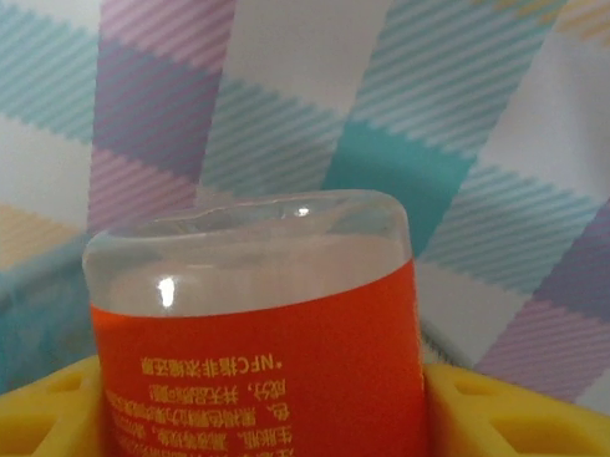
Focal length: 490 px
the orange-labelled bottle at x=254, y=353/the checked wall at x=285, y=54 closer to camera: orange-labelled bottle
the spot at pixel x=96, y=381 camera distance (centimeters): 8
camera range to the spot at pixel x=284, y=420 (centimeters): 7
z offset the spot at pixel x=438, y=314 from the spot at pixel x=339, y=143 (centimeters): 7
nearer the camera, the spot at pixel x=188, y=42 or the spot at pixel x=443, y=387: spot at pixel x=443, y=387
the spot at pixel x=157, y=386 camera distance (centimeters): 7
